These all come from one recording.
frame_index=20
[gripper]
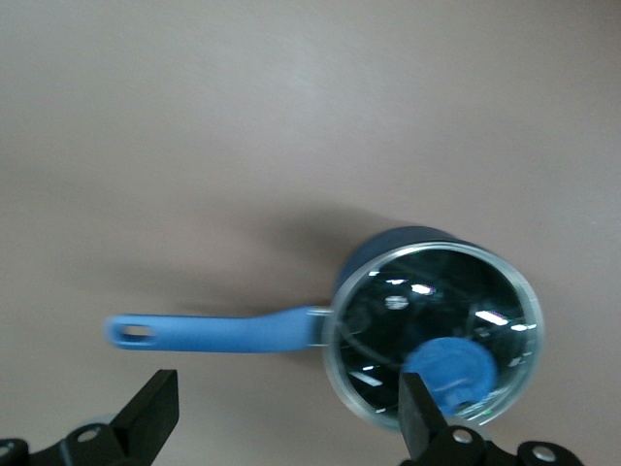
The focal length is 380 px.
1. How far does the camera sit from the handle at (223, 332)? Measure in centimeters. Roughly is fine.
Measured from the camera, the handle at (223, 332) is 30 centimeters away.
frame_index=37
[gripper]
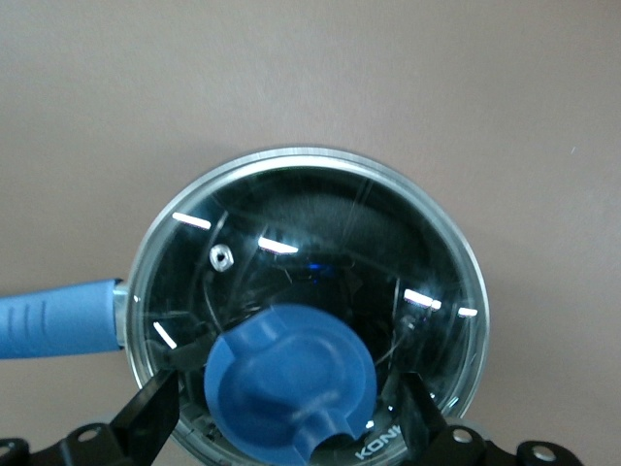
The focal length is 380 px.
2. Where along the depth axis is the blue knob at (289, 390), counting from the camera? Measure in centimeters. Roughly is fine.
The scene depth at the blue knob at (289, 390) is 14 centimeters.
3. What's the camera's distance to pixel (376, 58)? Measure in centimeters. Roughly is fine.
Relative to the camera, pixel (376, 58) sits at a depth of 24 centimeters.
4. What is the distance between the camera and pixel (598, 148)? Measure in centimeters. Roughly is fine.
The estimated depth of pixel (598, 148) from the camera is 25 centimeters.
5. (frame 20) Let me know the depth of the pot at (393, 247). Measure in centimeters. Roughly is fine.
The pot at (393, 247) appears at a camera distance of 30 centimeters.
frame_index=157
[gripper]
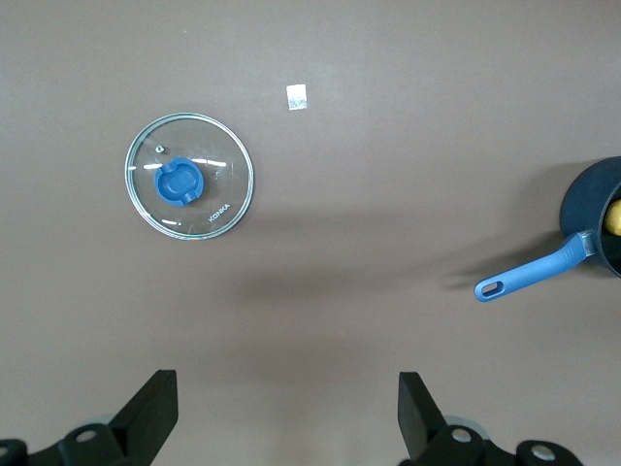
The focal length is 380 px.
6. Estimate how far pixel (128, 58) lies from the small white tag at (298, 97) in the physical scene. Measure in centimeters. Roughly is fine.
Taking depth into account, the small white tag at (298, 97) and pixel (128, 58) are 22 centimeters apart.
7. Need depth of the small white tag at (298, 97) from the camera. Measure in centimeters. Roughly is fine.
The distance from the camera to the small white tag at (298, 97) is 49 centimeters.
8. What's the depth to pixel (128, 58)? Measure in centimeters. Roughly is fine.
By my estimate, pixel (128, 58) is 48 centimeters from the camera.
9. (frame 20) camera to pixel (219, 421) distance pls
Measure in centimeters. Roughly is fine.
Measured from the camera, pixel (219, 421) is 43 centimeters away.
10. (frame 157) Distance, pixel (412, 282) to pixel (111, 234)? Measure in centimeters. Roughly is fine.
Taking depth into account, pixel (412, 282) and pixel (111, 234) are 44 centimeters apart.
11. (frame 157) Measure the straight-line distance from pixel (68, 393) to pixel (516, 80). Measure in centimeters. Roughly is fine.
As the crow flies, pixel (68, 393) to pixel (516, 80) is 80 centimeters.
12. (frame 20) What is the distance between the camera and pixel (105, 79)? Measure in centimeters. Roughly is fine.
The camera sees pixel (105, 79) at a depth of 35 centimeters.
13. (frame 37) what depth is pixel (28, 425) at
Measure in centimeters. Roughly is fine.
The camera's distance to pixel (28, 425) comes out to 29 centimeters.
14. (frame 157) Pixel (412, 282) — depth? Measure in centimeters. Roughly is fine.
The z-distance from the camera to pixel (412, 282) is 56 centimeters.
